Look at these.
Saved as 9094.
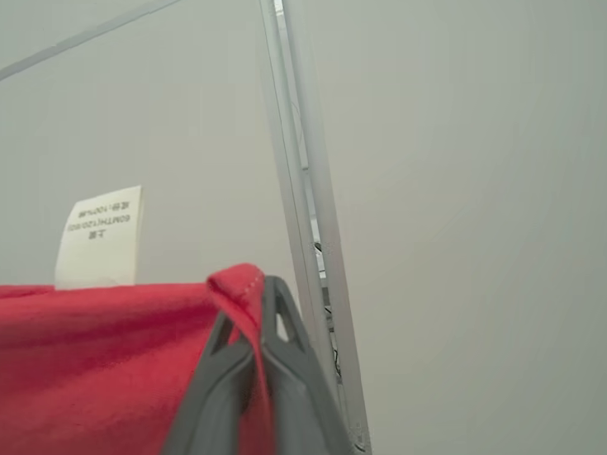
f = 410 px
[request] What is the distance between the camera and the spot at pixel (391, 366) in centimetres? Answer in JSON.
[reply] {"answer_cm": 60.0}
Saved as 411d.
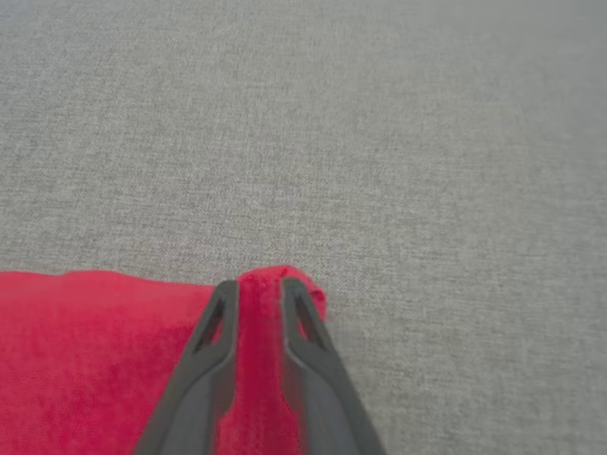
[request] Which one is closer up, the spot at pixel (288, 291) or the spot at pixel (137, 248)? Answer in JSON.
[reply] {"answer": "spot at pixel (288, 291)"}
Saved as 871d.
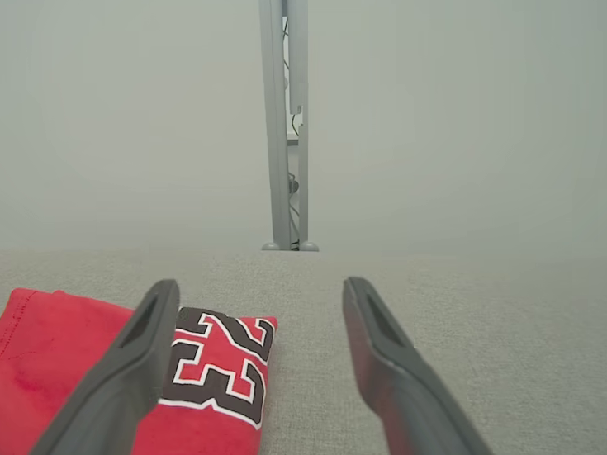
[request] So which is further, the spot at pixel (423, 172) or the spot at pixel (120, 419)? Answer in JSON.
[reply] {"answer": "spot at pixel (423, 172)"}
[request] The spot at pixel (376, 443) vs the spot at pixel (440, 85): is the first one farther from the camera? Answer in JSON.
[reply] {"answer": false}
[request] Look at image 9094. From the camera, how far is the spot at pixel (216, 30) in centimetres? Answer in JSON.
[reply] {"answer_cm": 60.2}
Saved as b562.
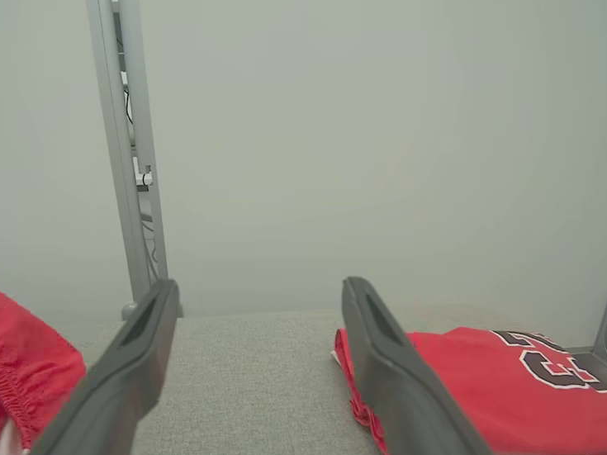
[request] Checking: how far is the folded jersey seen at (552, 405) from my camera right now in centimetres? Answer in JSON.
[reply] {"answer_cm": 28.2}
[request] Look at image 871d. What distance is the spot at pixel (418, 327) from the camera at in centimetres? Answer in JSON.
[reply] {"answer_cm": 33.5}
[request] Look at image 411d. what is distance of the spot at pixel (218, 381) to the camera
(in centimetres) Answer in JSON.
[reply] {"answer_cm": 7.1}
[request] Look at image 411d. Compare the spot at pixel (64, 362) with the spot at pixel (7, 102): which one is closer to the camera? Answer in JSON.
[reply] {"answer": "spot at pixel (64, 362)"}
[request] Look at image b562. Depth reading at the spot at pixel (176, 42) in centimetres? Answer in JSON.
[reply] {"answer_cm": 63.6}
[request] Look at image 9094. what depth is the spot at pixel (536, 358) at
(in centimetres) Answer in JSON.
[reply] {"answer_cm": 53.7}
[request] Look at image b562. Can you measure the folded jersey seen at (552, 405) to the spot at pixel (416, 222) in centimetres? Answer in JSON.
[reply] {"answer_cm": 49.8}
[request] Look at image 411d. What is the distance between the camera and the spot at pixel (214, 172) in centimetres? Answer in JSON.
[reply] {"answer_cm": 14.0}
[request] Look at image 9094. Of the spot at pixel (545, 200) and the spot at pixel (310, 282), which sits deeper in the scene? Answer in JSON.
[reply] {"answer": "spot at pixel (310, 282)"}
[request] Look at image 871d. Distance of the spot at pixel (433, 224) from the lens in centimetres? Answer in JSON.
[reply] {"answer_cm": 76.0}
